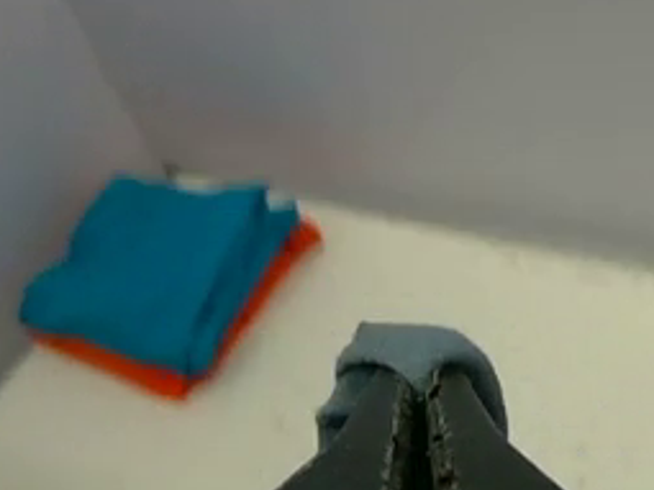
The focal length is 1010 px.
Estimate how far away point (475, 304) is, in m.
0.898
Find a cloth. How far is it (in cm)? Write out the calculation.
Position in the image: (170, 268)
Opposite edges: (90, 363), (233, 188)
Apparent span = sqrt((233 - 90)^2 + (363 - 188)^2) = 226 px
Physical span: about 21.2 cm
Distance from the camera = focal length * physical span / apparent span = 1010 * 21.2 / 226 = 94.7 cm
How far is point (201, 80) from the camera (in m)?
1.017
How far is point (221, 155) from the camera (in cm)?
109.9
